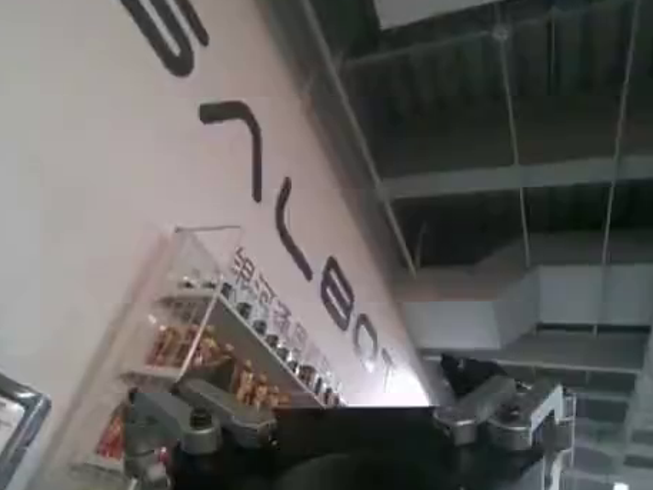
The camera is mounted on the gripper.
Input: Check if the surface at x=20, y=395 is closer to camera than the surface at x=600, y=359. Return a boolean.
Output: True
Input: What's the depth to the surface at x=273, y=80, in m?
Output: 3.12 metres
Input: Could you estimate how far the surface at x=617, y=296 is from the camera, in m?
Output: 4.58 metres
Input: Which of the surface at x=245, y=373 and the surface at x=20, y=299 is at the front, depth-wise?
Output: The surface at x=20, y=299
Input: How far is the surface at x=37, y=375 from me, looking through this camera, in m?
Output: 1.59 metres
